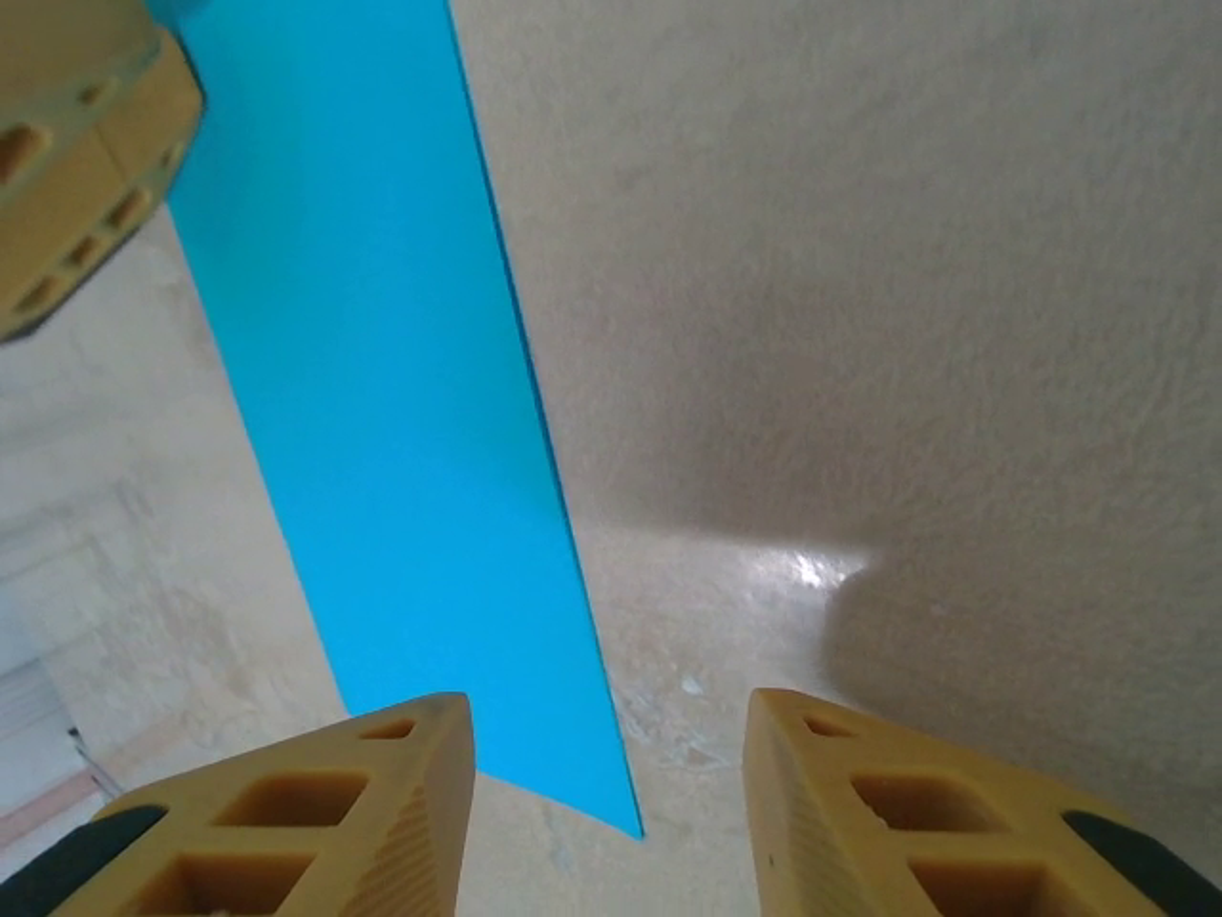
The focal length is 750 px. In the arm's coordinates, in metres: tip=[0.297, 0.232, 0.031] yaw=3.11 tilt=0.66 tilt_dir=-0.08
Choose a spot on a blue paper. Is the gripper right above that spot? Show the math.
Blue paper: pixel (333, 201)
Where the gripper would land: (703, 638)
Gap right in the image ≈ -0.074 m
Gap up in the image ≈ 0.056 m
Image right, in the arm's axes = (cos(yaw), sin(yaw)) = (cos(3.11), sin(3.11)) = (-1.000, 0.032)
Image up, in the arm's axes = (-sin(yaw), cos(yaw)) = (-0.032, -1.000)
Move = gap right × image right + gap up × image up = -0.074 × (-1.000, 0.032) + 0.056 × (-0.032, -1.000) = (0.072, -0.058) m
New position = tip + move = (0.297, 0.232) + (0.072, -0.058) = (0.369, 0.174) m
Length of the move = √(0.072² + (-0.058)²) = 0.092 m
Lined up (within 0.02 m)? 0.092 ≥ 0.02, so no
